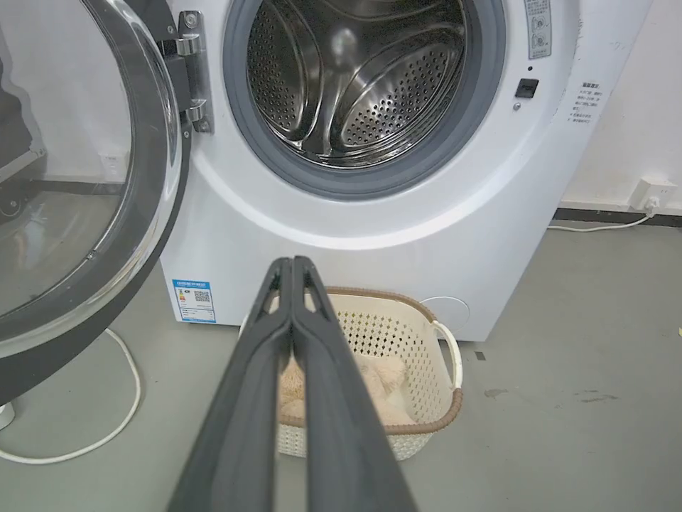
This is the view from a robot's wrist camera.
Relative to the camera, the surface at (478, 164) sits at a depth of 500 millimeters.
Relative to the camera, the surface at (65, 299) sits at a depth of 277 millimeters.
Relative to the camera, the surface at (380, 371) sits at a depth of 577 millimeters.
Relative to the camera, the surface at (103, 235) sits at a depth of 339 millimeters.
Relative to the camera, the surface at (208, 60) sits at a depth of 404 millimeters.
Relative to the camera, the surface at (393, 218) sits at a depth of 548 millimeters.
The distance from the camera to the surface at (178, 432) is 526 millimeters.
